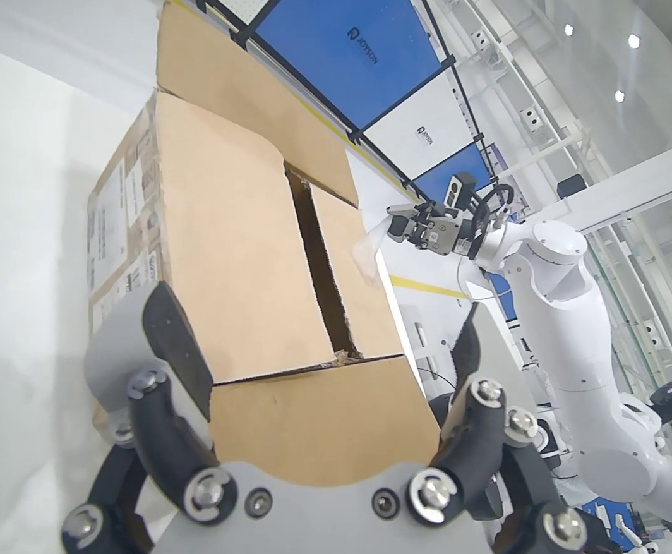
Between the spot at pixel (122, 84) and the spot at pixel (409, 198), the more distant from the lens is the spot at pixel (409, 198).
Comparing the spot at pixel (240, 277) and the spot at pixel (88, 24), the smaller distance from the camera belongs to the spot at pixel (240, 277).
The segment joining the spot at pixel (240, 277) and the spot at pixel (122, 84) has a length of 1437 mm.
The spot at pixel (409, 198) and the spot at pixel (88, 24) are 3938 mm apart.
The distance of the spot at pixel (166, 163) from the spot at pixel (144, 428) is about 199 mm.
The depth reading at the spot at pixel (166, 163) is 209 mm.
